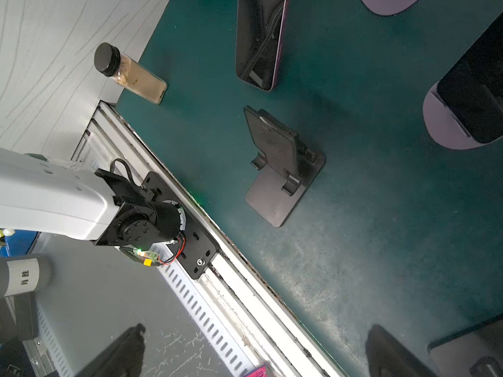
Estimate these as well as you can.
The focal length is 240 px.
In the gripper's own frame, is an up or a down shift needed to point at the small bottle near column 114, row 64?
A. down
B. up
B.
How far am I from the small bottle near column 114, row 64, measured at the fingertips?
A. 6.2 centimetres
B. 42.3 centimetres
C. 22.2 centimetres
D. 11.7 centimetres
B.
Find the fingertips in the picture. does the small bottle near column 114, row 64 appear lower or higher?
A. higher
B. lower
A.
